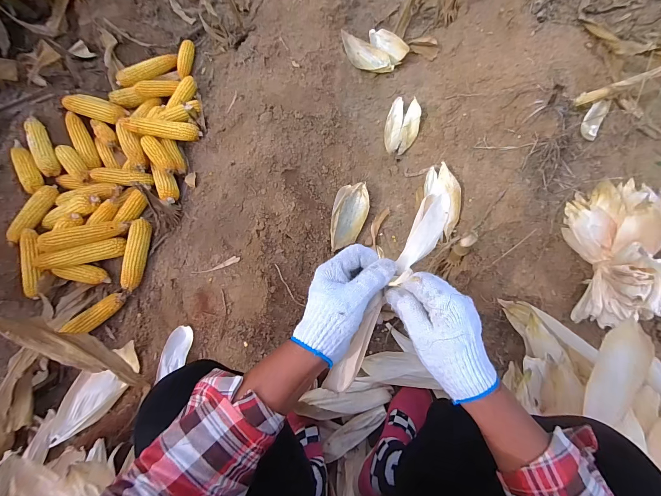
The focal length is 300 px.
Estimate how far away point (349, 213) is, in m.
0.85
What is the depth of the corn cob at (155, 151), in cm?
88.8
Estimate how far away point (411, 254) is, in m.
0.34
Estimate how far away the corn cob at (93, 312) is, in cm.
80.6
